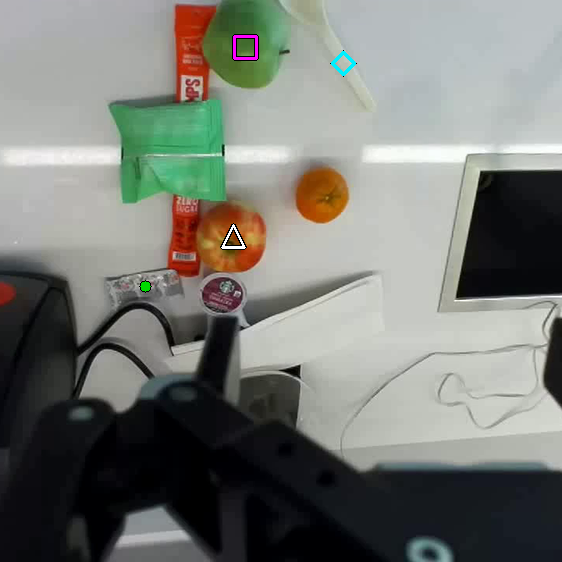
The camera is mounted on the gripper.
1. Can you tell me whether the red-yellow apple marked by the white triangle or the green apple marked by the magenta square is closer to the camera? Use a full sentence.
When the red-yellow apple marked by the white triangle and the green apple marked by the magenta square are compared by distance to the camera, the closer is the green apple.
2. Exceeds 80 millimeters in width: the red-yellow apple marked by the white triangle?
No.
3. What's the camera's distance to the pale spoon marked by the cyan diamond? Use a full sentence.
The camera depth at the pale spoon marked by the cyan diamond is 517 millimeters.
